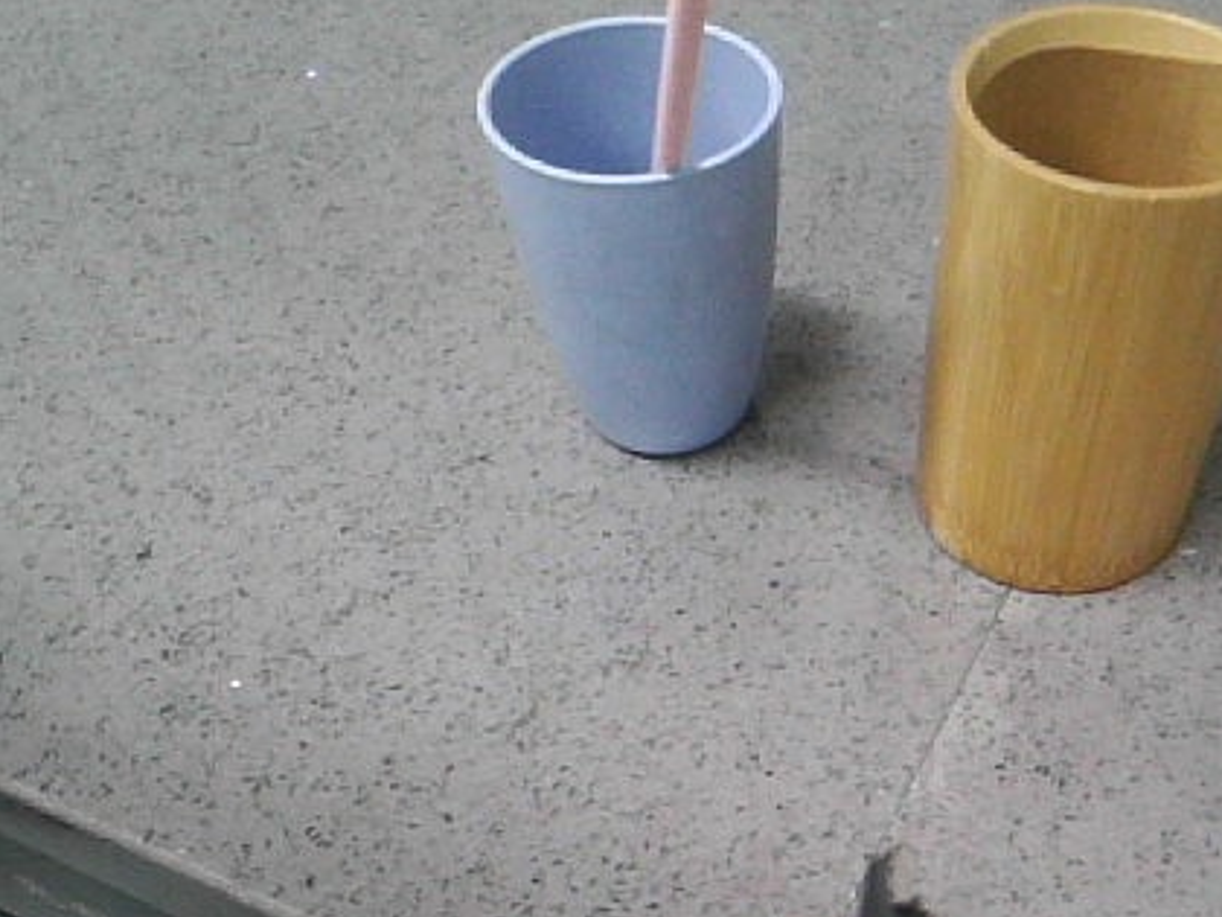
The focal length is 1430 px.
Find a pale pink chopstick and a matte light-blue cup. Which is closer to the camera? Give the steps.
Pale pink chopstick: at (688, 36), depth ≈ 30.2 cm
Matte light-blue cup: at (647, 269), depth ≈ 37.1 cm
Comparison: 30.2 < 37.1
Answer: pale pink chopstick
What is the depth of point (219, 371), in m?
0.47
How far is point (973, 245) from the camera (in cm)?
33.6
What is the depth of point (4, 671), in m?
0.39
